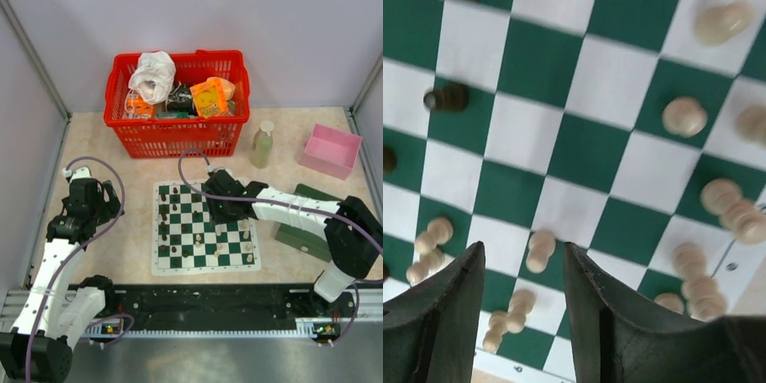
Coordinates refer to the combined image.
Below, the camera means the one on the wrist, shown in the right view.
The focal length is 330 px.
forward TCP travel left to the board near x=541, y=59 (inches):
3
